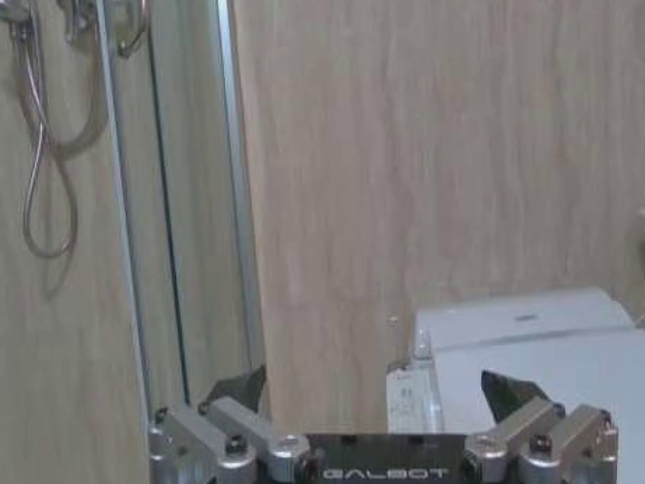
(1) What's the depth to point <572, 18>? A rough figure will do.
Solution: Around 103 cm.
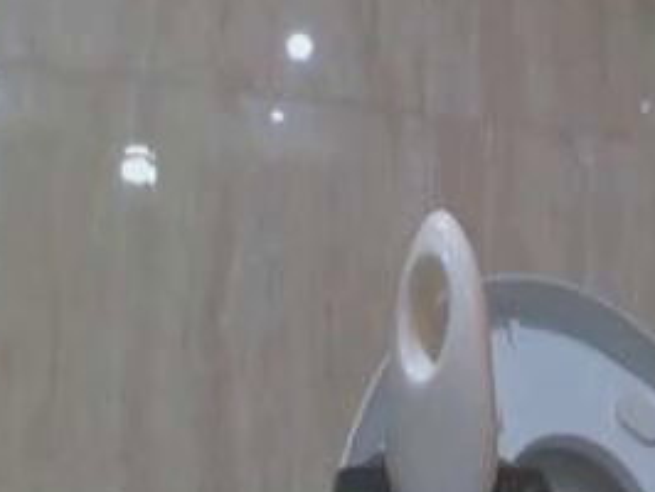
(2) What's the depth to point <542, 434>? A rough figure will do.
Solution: Around 57 cm.
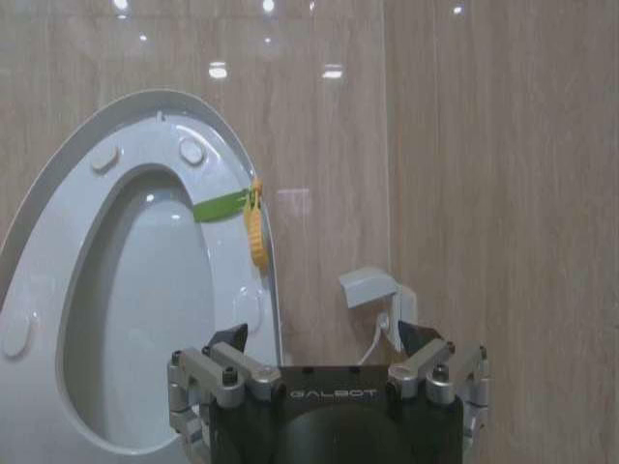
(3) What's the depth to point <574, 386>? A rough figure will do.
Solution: Around 33 cm.
